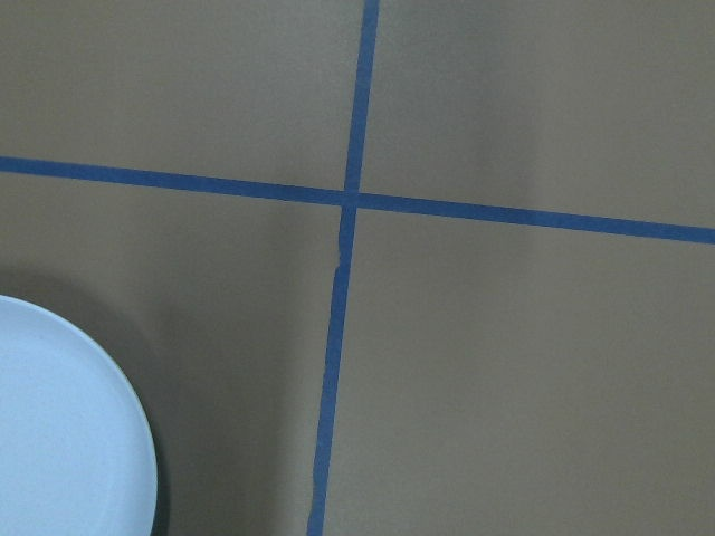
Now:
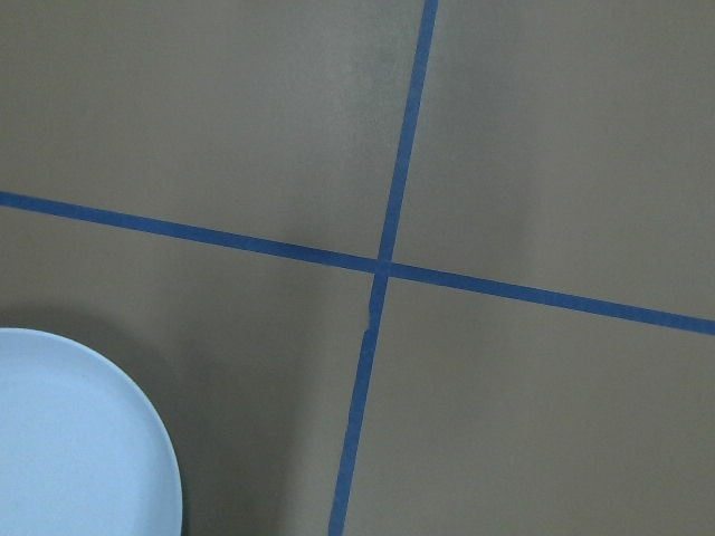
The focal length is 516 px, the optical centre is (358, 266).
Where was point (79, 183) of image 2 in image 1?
[15, 133]
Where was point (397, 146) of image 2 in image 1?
[356, 64]
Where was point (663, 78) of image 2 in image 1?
out of view
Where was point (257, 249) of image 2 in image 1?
[213, 189]
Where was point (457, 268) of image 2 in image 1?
[430, 193]
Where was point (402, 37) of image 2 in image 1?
out of view
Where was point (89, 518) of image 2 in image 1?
[65, 482]
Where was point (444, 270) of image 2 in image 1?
[416, 197]
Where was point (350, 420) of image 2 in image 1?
[327, 362]
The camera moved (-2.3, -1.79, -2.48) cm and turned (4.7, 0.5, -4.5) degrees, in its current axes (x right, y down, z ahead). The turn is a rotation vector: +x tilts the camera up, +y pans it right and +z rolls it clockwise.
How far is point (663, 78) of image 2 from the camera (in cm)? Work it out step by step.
Match in image 1: out of view, so can't triangulate
Depth by eye ≈ 38.4 cm
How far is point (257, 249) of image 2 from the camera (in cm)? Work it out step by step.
Match in image 1: (213, 189)
Lens distortion: small
Without the rotation = (213, 189) rotated by (-4.7, -0.5, 4.5) degrees = (214, 220)
Disparity in x = 214 - 257 = -43 px
Pixels from centre = 214 - 358 = -144 px
Depth = (focal length × move right - pixels from centre × move ahead) / disparity = (516 × (-2.3) - (-144) × (-2.48)) / (-43) = (-1186.8 - 357.12) / (-43) = -1543.92 / (-43) = 35.9 cm
